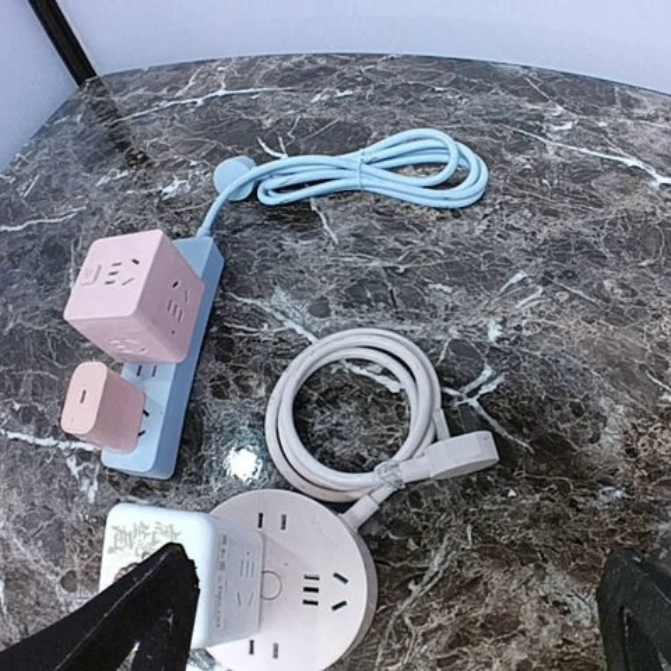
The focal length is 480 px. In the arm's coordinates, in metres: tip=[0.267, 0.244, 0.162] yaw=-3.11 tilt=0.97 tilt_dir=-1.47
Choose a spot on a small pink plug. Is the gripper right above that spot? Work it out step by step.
Small pink plug: at (101, 408)
Spot straight below the gripper: (430, 584)
Gap right in the picture ≈ -0.171 m
Gap up in the picture ≈ 0.076 m
Picture right, in the arm's axes = (cos(yaw), sin(yaw)) = (cos(-3.11), sin(-3.11)) = (-1.000, -0.032)
Picture up, in the arm's axes = (-sin(yaw), cos(yaw)) = (0.032, -1.000)
Move = gap right × picture right + gap up × picture up = -0.171 × (-1.000, -0.032) + 0.076 × (0.032, -1.000) = (0.173, -0.071) m
New position = tip + move = (0.267, 0.244) + (0.173, -0.071) = (0.440, 0.173) m
Distance to move = √(0.173² + (-0.071)²) = 0.187 m
Lined up (within 0.02 m)? 0.187 ≥ 0.02, so no
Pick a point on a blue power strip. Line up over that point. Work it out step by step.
Blue power strip: at (167, 383)
Spot straight below the gripper: (430, 584)
Gap right in the picture ≈ -0.157 m
Gap up in the picture ≈ 0.109 m
Picture right, in the arm's axes = (cos(yaw), sin(yaw)) = (cos(-3.11), sin(-3.11)) = (-1.000, -0.032)
Picture up, in the arm's axes = (-sin(yaw), cos(yaw)) = (0.032, -1.000)
Move = gap right × picture right + gap up × picture up = -0.157 × (-1.000, -0.032) + 0.109 × (0.032, -1.000) = (0.160, -0.104) m
New position = tip + move = (0.267, 0.244) + (0.160, -0.104) = (0.427, 0.140) m
Distance to move = √(0.160² + (-0.104)²) = 0.191 m
Lined up before the move (within 0.02 m)? 0.191 ≥ 0.02, so no
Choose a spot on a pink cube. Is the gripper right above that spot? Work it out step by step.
Pink cube: at (136, 294)
Spot straight below the gripper: (430, 584)
Gap right in the picture ≈ -0.149 m
Gap up in the picture ≈ 0.134 m
Picture right, in the arm's axes = (cos(yaw), sin(yaw)) = (cos(-3.11), sin(-3.11)) = (-1.000, -0.032)
Picture up, in the arm's axes = (-sin(yaw), cos(yaw)) = (0.032, -1.000)
Move = gap right × picture right + gap up × picture up = -0.149 × (-1.000, -0.032) + 0.134 × (0.032, -1.000) = (0.153, -0.129) m
New position = tip + move = (0.267, 0.244) + (0.153, -0.129) = (0.420, 0.115) m
Distance to move = √(0.153² + (-0.129)²) = 0.200 m
Lined up (within 0.02 m)? 0.200 ≥ 0.02, so no
